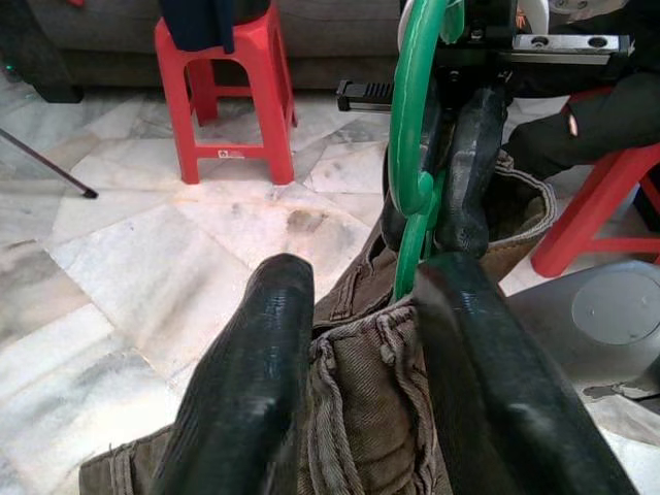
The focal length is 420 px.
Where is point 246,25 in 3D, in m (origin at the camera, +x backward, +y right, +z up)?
(-0.965, -0.205, 0.527)

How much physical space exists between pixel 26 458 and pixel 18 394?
0.452ft

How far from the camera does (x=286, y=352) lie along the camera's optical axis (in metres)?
0.062

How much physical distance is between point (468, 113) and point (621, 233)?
1.233m

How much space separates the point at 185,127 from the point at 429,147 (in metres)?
1.120

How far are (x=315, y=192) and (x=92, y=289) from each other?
2.117 feet

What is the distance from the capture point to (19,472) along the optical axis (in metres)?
0.759

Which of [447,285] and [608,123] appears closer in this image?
[447,285]

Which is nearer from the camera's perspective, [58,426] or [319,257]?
[58,426]

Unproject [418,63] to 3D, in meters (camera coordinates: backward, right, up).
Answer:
(-0.076, 0.016, 0.034)

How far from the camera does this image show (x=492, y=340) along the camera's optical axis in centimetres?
6.3

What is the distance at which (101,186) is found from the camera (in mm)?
1216

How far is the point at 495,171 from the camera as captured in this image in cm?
17.9

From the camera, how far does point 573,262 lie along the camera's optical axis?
1088 mm

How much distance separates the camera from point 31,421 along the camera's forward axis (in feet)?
2.671

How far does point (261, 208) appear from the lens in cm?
119.6

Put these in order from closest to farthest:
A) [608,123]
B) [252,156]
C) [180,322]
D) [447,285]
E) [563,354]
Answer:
[447,285] → [563,354] → [608,123] → [180,322] → [252,156]

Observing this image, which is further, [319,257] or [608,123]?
[319,257]

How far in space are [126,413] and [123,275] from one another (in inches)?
13.65

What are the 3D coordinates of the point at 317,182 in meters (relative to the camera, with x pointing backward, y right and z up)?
(-1.276, -0.053, 0.206)

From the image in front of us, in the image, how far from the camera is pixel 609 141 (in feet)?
2.380

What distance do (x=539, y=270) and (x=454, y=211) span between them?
1.039 metres

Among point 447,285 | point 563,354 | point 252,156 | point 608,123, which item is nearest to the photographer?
point 447,285
